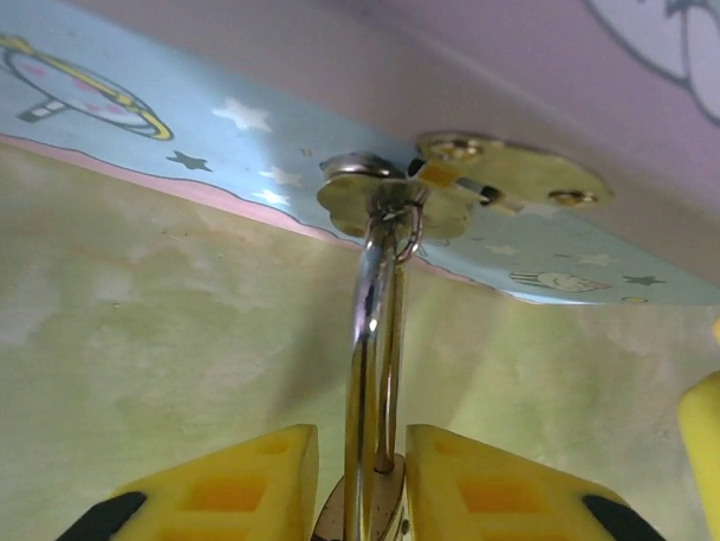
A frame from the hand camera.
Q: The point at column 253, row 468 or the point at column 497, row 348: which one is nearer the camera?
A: point at column 253, row 468
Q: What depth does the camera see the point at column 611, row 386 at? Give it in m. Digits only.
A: 0.152
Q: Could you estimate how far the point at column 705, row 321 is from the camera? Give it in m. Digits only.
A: 0.180
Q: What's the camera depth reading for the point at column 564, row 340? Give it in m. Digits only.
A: 0.142
